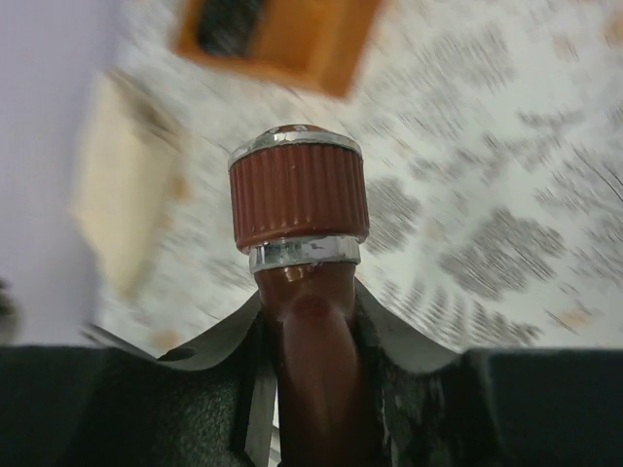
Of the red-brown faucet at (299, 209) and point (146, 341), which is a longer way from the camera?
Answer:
Point (146, 341).
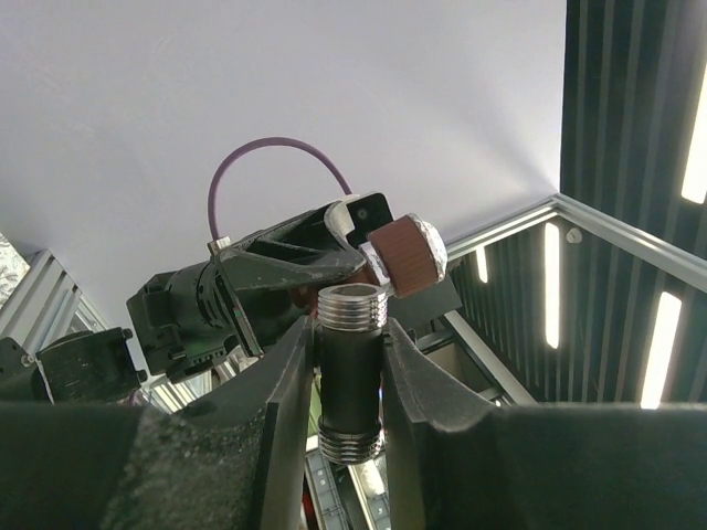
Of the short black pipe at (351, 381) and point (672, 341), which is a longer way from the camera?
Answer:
Point (672, 341).
